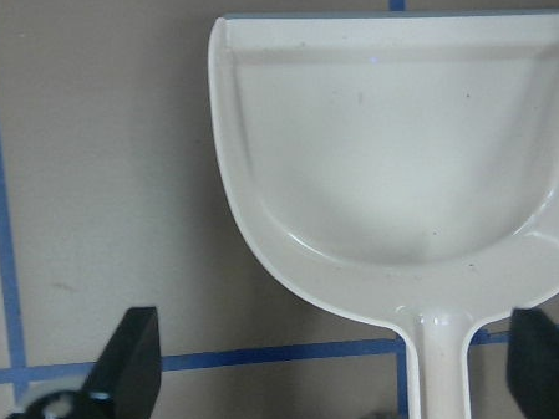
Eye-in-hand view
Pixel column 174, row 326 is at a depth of thirty-five centimetres.
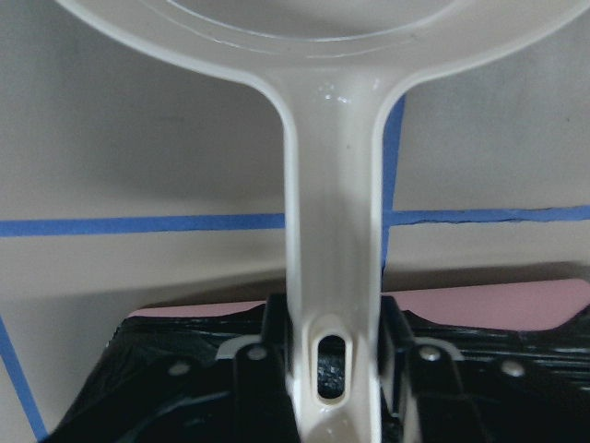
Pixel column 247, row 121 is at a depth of twenty-one centimetres.
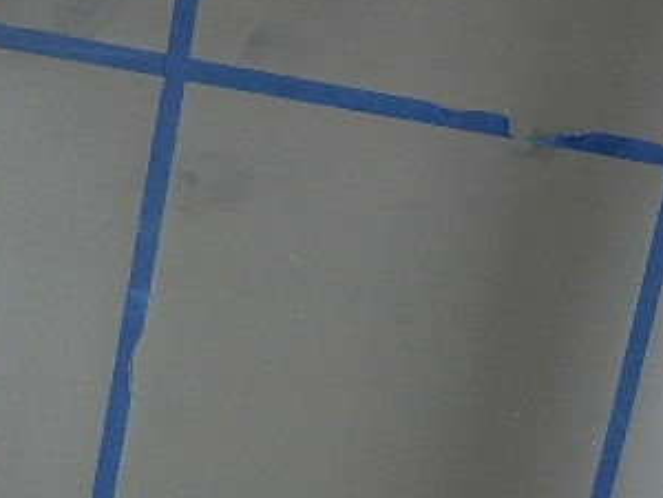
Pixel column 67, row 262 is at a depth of forty-five centimetres.
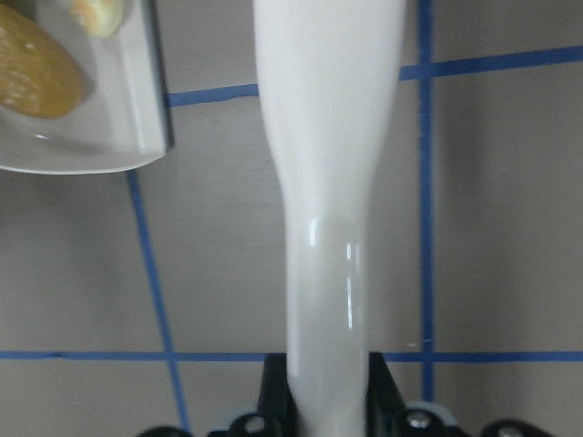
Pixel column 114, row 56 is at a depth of thirty-six centimetres.
